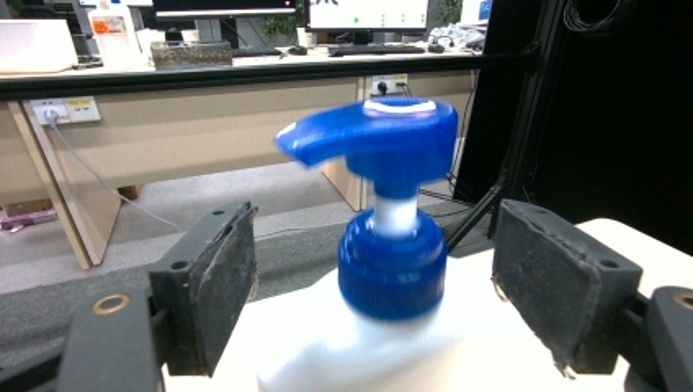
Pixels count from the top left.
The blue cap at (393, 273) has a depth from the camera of one hundred seven millimetres.
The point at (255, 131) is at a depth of one thousand four hundred forty-nine millimetres.
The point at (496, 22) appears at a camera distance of one thousand one hundred forty-seven millimetres.
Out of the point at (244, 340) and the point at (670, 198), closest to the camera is the point at (244, 340).
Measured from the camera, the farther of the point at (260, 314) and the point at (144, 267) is the point at (144, 267).
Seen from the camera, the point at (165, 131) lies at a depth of one thousand three hundred seven millimetres.
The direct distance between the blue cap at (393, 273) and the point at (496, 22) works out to one thousand two hundred eighty-seven millimetres.
